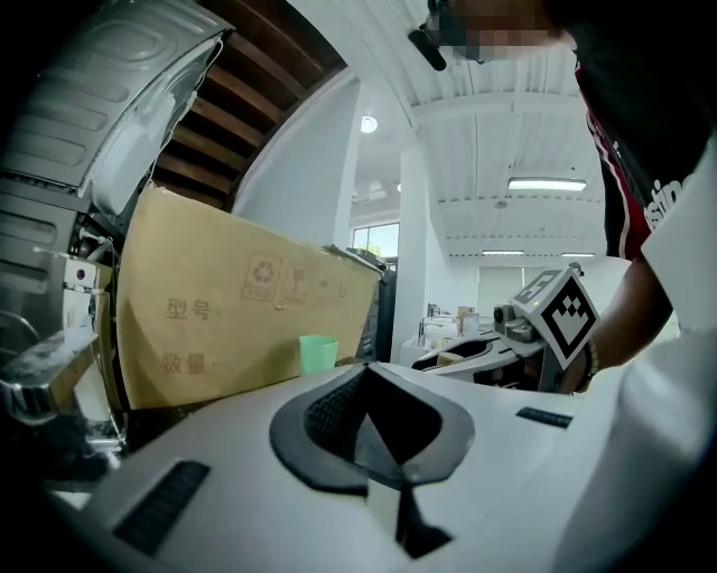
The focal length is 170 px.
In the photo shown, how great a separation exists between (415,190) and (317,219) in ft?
3.82

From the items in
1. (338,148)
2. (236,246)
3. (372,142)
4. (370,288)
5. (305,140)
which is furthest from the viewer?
(372,142)

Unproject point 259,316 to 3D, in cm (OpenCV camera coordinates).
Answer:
(-15.5, 4.9, 23.6)

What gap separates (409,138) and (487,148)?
1.10 m

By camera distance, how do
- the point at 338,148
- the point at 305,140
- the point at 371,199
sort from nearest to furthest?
the point at 338,148, the point at 305,140, the point at 371,199

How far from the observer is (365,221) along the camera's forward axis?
12.624 feet

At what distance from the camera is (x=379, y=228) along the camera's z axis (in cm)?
395.8

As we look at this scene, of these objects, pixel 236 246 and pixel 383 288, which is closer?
pixel 236 246

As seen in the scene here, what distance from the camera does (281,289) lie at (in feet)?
0.86

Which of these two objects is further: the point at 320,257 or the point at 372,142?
the point at 372,142

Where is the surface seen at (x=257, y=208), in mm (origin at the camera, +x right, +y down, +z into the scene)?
(-862, -634, 1221)

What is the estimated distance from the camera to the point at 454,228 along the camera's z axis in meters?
3.86

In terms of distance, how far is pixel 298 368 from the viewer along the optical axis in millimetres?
311

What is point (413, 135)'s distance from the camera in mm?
1344

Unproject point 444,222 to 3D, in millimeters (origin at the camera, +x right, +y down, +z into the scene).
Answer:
(1971, -1461, 3603)

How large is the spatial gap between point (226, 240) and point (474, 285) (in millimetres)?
6801

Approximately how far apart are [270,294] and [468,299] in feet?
21.81

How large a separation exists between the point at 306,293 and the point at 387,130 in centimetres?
249.5

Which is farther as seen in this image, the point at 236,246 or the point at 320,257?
the point at 320,257

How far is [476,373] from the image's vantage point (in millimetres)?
124

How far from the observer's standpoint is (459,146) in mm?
1571

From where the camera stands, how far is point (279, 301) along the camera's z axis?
0.26 metres

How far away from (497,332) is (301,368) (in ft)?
0.96
